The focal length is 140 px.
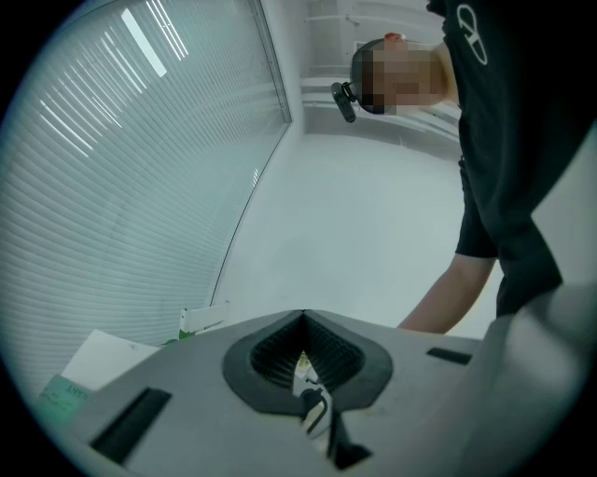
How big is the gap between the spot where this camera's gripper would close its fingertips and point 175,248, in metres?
0.604

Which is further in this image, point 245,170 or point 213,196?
point 245,170

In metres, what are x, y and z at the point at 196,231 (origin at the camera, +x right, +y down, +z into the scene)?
(-0.455, -0.029, 0.537)

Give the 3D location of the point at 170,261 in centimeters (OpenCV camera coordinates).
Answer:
(-50.6, 9.1, 43.1)

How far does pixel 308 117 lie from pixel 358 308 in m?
1.919

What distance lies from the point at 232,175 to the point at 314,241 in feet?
2.160

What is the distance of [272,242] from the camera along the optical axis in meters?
1.019

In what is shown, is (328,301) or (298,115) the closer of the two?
(328,301)

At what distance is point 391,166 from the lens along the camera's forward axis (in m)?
1.058

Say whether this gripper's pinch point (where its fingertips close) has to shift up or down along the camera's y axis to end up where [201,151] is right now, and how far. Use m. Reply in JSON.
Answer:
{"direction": "up", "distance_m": 0.401}

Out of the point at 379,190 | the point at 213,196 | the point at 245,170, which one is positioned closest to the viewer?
the point at 213,196

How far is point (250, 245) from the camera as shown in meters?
0.949

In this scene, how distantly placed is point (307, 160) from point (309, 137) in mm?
352

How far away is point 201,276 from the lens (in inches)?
23.62

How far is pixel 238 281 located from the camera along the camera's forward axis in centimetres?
89.4

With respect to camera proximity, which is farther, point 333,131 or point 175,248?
point 333,131

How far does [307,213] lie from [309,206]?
64 millimetres

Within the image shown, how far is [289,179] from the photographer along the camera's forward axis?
1.152 meters

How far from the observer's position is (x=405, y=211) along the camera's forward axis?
3.074ft

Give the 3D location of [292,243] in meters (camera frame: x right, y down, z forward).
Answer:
(-0.053, 0.040, 0.997)

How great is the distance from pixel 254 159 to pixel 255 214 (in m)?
0.354

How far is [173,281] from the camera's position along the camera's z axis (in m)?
0.455

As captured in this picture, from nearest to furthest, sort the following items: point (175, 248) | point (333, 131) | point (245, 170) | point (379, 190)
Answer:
point (175, 248)
point (245, 170)
point (379, 190)
point (333, 131)

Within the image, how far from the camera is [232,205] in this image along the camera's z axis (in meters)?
0.719

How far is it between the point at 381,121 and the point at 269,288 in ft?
6.922

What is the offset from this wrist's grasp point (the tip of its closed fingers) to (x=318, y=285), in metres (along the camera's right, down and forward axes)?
(0.115, 0.262, 0.788)

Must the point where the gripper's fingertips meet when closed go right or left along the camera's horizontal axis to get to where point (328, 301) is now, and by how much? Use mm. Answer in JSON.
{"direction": "right", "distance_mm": 180}
